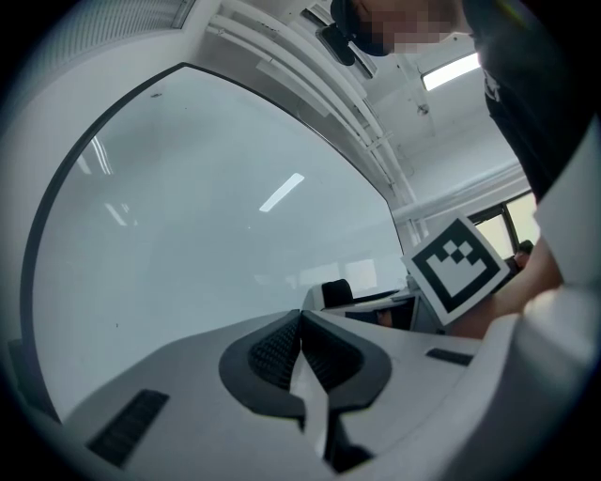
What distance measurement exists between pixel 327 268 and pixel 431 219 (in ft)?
8.852

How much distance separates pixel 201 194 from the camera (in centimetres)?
14.0

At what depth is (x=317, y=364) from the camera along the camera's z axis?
7.9cm

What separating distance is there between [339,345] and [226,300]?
4.51 inches

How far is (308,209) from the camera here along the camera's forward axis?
26.0cm

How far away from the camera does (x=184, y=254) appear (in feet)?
0.377

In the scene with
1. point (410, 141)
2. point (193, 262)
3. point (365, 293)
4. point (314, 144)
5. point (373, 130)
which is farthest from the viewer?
point (410, 141)

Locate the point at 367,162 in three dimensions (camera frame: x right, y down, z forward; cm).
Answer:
(133.2, -154.8, 244.2)

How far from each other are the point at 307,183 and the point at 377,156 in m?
2.111

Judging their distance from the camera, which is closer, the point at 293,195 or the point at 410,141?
the point at 293,195

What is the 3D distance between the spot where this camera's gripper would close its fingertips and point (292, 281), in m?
0.083

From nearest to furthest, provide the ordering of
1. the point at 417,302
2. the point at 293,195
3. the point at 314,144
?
the point at 417,302
the point at 293,195
the point at 314,144

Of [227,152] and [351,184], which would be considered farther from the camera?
[351,184]

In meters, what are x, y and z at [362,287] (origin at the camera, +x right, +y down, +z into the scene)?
(0.148, 0.113, 0.316)

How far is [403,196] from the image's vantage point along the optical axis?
6.747ft

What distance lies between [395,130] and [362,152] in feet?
2.401

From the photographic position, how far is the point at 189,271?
11.4 cm

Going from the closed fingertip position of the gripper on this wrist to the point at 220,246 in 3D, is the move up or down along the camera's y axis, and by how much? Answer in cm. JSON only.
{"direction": "up", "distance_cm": 4.8}

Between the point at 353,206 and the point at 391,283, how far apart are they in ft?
1.101

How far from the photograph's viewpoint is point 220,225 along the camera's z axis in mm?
147

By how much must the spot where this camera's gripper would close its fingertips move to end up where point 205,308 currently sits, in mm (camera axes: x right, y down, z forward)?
(-99, 11, 3)

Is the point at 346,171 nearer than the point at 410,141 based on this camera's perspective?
Yes

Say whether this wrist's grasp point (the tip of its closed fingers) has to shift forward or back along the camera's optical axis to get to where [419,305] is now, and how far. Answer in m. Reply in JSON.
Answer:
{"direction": "back", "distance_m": 0.022}

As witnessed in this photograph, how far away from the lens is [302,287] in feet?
0.652

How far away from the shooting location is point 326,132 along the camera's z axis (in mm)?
1514

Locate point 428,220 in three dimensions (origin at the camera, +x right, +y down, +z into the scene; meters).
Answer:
(2.139, -0.348, 1.875)

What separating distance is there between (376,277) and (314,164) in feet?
1.197
